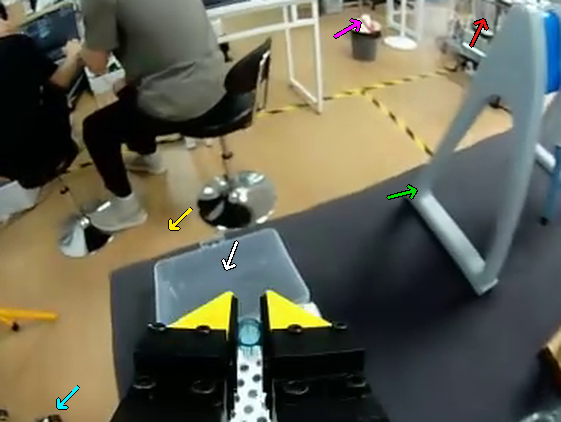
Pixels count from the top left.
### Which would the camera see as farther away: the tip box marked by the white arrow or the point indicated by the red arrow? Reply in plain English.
Given the tip box marked by the white arrow and the point indicated by the red arrow, the farther one from the lens is the point indicated by the red arrow.

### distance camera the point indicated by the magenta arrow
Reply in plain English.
The point indicated by the magenta arrow sits 225 cm from the camera.

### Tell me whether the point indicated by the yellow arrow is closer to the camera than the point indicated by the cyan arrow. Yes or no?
no

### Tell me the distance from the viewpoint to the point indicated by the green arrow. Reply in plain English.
The point indicated by the green arrow sits 39 cm from the camera.

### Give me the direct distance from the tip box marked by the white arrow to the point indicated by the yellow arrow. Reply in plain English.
Between the tip box marked by the white arrow and the point indicated by the yellow arrow, the distance is 118 cm.

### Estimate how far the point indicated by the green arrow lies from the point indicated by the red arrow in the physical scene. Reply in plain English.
As the crow flies, the point indicated by the red arrow to the point indicated by the green arrow is 275 cm.

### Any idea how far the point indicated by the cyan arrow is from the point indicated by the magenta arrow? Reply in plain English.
From the point indicated by the cyan arrow to the point indicated by the magenta arrow it is 306 cm.

